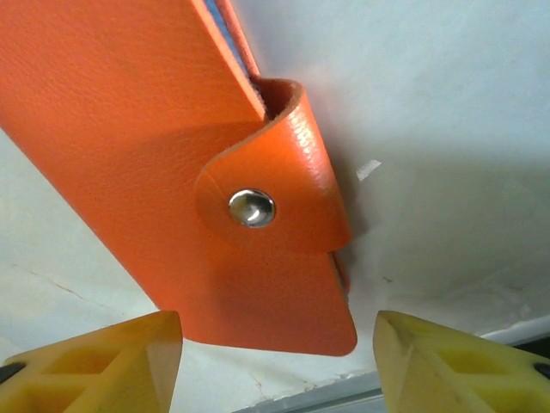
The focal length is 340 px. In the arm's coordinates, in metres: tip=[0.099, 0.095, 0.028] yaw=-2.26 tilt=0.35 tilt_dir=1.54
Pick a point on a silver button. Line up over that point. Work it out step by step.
Silver button: pixel (252, 207)
Going straight down, the gripper lands at: (280, 320)
Error right in the picture ≈ -0.005 m
Error up in the picture ≈ 0.042 m
Picture right, in the arm's axes = (cos(yaw), sin(yaw)) = (cos(-2.26), sin(-2.26)) = (-0.636, -0.772)
Picture up, in the arm's axes = (-sin(yaw), cos(yaw)) = (0.772, -0.636)
Move = error right × picture right + error up × picture up = -0.005 × (-0.636, -0.772) + 0.042 × (0.772, -0.636) = (0.036, -0.023) m
Goal = tip + move = (0.099, 0.095) + (0.036, -0.023) = (0.135, 0.072) m
Length of the move = √(0.036² + (-0.023)²) = 0.043 m
Lined up before the move (within 0.02 m)? 0.043 ≥ 0.02, so no
